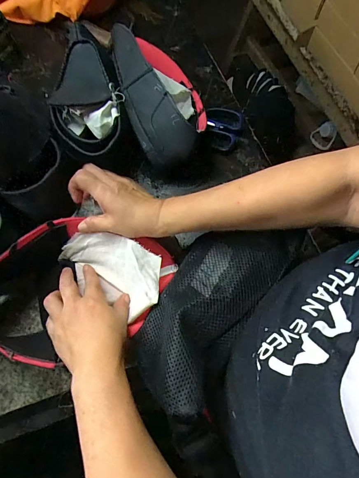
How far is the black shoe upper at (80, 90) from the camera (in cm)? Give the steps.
Edge pixels: (73, 22), (91, 157)
Actual size ≈ 22.0 cm
Size in the image = √((91 - 73)² + (157 - 22)²) = 136 px
Focal length ≈ 330 px
Distance = focal length × actual size / size in the image = 330 × 22.0 / 136 = 53.4 cm
